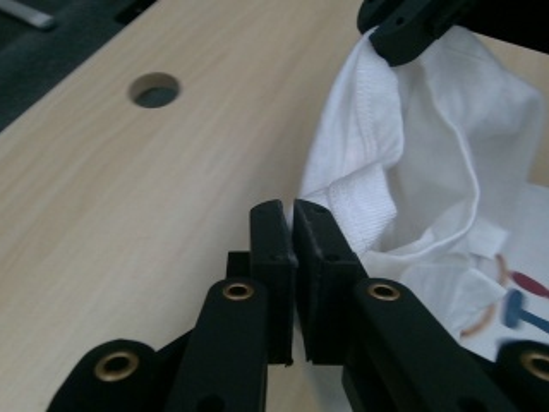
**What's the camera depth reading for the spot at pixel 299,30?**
About 411 mm from the camera.

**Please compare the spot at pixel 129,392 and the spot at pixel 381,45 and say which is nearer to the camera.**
The spot at pixel 129,392 is closest.

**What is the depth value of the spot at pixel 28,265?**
I'd estimate 253 mm.

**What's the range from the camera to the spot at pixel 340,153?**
Somewhere near 147 mm.

